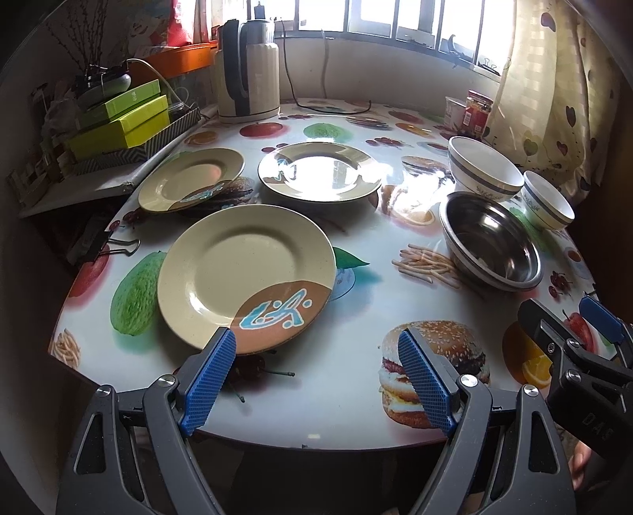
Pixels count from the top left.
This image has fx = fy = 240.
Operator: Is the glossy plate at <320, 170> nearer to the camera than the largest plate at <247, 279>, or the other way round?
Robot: It's the largest plate.
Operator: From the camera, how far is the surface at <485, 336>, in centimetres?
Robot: 16.4 cm, roughly.
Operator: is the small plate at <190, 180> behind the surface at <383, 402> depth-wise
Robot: yep
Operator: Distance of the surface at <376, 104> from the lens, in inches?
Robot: I'd estimate 23.3 in.
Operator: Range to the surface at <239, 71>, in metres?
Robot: Its depth is about 0.313 m.
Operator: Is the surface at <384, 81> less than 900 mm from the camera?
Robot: yep
